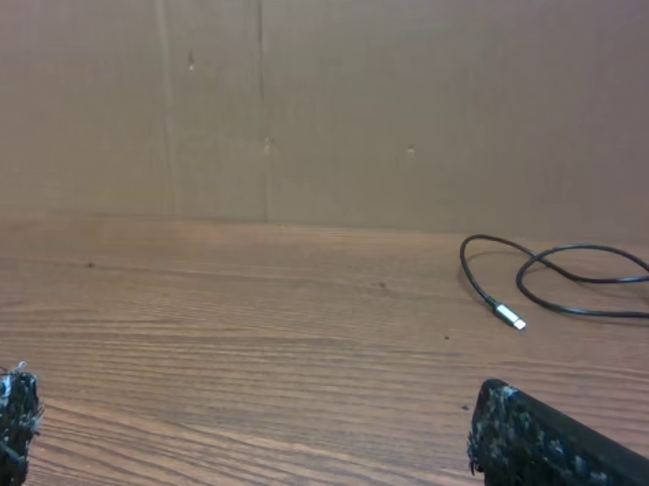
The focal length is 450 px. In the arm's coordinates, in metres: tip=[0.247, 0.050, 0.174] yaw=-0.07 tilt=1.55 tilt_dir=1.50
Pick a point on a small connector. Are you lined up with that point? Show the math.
Small connector: at (505, 314)
Spot straight below the gripper: below the picture
Gap right in the picture ≈ 0.222 m
Gap up in the picture ≈ 0.274 m
Picture right, in the arm's axes = (cos(yaw), sin(yaw)) = (cos(-0.07), sin(-0.07)) = (0.998, -0.070)
Picture up, in the arm's axes = (-sin(yaw), cos(yaw)) = (0.070, 0.998)
Move = gap right * picture right + gap up * picture up = 0.222 * (0.998, -0.070) + 0.274 * (0.070, 0.998) = (0.241, 0.258) m
Target = tip + move = (0.247, 0.050) + (0.241, 0.258) = (0.488, 0.308) m
Length of the move = sqrt(0.241^2 + 0.258^2) = 0.353 m
Lined up (within 0.02 m)? 0.353 >= 0.02, so no
